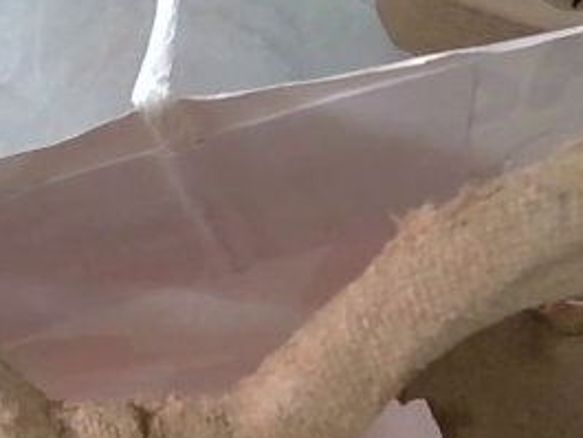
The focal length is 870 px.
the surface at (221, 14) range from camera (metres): 0.433
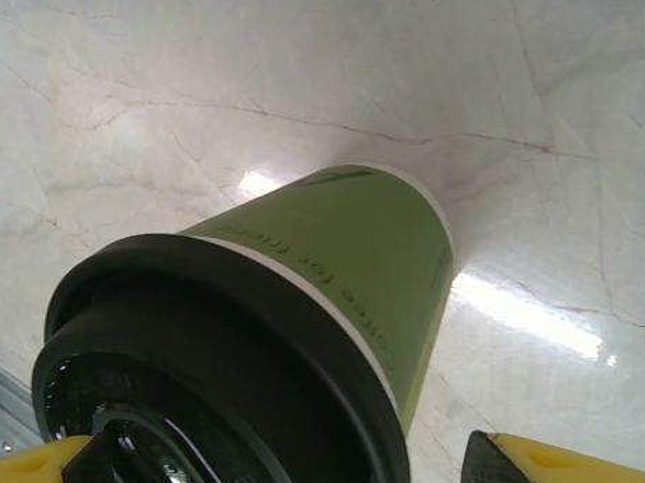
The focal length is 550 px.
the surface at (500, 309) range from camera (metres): 0.194
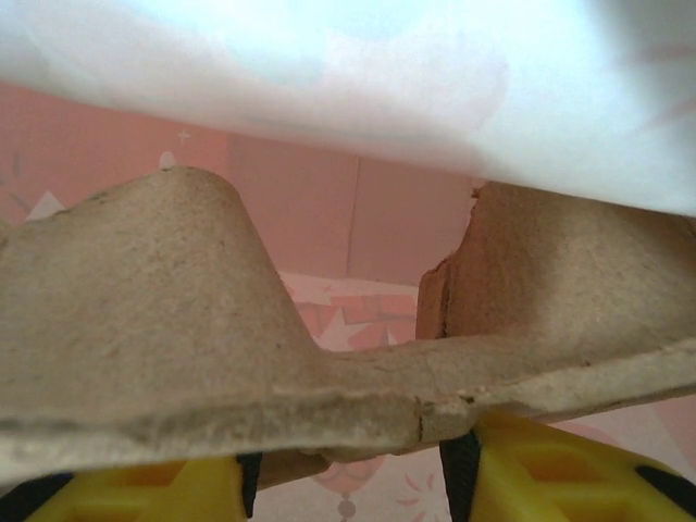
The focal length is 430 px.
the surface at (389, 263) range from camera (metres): 0.250
